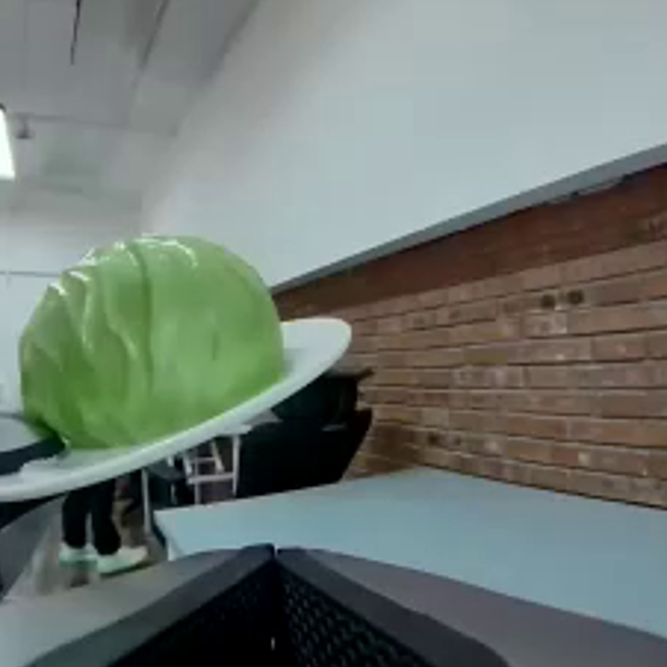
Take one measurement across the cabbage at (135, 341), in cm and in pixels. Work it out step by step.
True size ≈ 8.9 cm
Opposite edges: (17, 365), (278, 313)
Apparent size = sqrt((278 - 17)^2 + (365 - 313)^2) = 266 px
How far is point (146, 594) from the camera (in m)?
0.081
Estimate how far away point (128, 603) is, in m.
0.077
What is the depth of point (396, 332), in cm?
138.0
